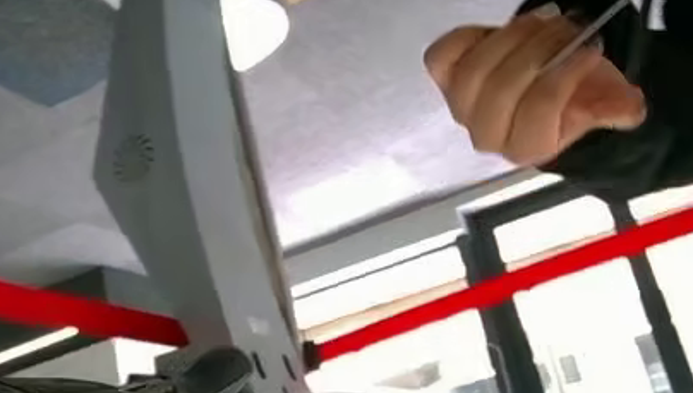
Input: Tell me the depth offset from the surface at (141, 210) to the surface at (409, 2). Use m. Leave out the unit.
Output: 0.71
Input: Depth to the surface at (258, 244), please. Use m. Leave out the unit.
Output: 1.37
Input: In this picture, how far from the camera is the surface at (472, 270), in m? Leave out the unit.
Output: 3.52
